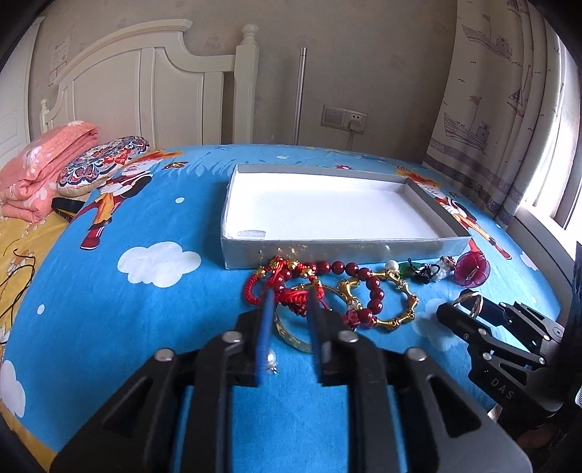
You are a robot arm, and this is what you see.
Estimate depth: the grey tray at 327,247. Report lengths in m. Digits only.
0.185
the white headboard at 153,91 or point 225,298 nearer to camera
point 225,298
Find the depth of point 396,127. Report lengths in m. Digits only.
0.760
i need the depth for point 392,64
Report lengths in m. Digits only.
0.603
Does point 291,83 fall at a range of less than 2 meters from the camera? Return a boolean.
True
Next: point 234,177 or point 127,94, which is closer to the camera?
point 234,177
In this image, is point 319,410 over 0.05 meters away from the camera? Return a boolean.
True
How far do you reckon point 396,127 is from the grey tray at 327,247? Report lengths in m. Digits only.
0.840
